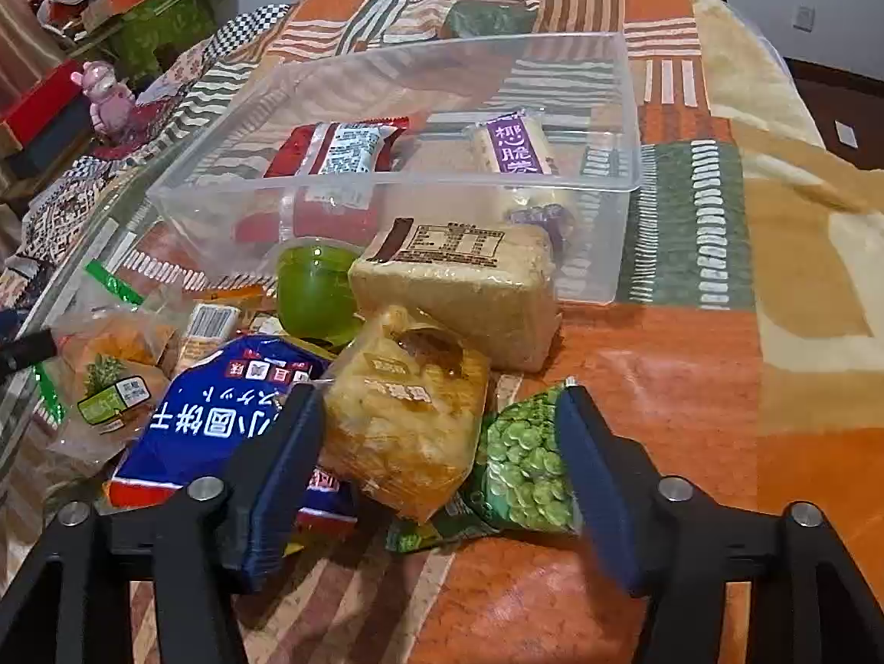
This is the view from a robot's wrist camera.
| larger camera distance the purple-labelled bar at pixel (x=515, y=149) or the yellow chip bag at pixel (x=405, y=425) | purple-labelled bar |
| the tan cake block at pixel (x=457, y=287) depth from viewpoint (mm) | 169 |
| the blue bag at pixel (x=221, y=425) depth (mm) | 137 |
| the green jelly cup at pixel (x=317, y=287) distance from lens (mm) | 205 |
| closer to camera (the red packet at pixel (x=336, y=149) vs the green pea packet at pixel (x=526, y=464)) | green pea packet |
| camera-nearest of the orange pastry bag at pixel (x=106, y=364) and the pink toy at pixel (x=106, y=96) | orange pastry bag |
